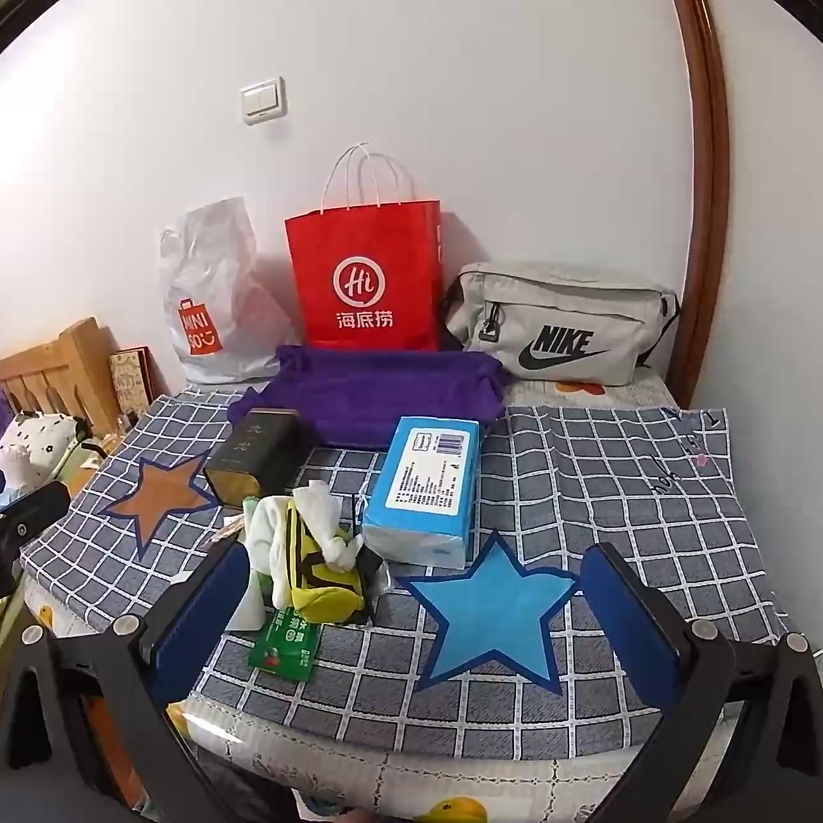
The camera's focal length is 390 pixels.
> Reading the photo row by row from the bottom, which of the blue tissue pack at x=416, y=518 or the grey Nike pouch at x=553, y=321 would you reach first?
The blue tissue pack.
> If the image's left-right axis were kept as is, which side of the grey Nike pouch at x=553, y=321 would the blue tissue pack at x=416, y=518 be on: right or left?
Left.
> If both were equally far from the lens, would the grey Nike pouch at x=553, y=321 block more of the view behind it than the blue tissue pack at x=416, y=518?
Yes.
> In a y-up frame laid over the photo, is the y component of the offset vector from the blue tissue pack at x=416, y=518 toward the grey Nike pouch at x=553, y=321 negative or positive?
Positive.
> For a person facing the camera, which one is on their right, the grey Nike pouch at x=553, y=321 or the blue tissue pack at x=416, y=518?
The blue tissue pack.
